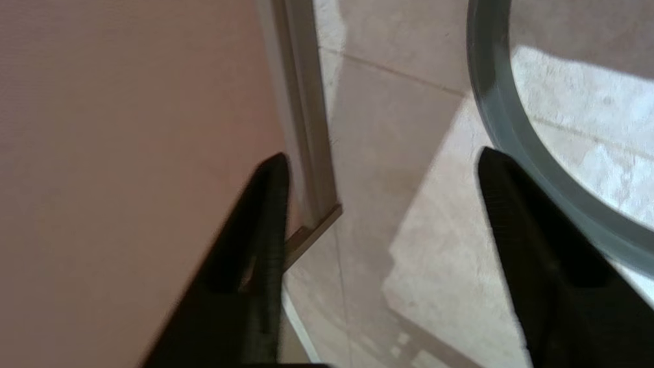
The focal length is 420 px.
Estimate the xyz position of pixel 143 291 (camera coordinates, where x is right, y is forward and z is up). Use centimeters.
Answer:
(-12.5, 29.5, -7.4)

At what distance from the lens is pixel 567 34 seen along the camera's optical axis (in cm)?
21.2

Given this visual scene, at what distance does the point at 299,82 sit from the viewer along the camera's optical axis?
12.96 inches

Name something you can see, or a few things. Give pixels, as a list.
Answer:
- grey rim ring (495,108)

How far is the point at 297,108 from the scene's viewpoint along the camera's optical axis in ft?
1.11

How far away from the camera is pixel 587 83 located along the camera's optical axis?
8.68 inches

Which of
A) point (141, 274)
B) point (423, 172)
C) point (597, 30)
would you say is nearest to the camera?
point (597, 30)

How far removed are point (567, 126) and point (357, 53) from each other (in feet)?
0.48

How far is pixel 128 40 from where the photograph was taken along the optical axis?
217mm

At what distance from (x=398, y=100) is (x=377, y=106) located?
0.073 ft

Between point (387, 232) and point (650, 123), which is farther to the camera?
point (387, 232)

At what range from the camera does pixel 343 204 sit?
0.45 m

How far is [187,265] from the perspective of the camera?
31.8cm

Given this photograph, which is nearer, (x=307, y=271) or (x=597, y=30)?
(x=597, y=30)

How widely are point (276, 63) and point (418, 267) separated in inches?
10.08

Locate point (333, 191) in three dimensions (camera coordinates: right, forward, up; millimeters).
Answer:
(6, 432, -8)

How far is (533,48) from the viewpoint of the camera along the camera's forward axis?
0.23m

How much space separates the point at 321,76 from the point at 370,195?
0.13 m
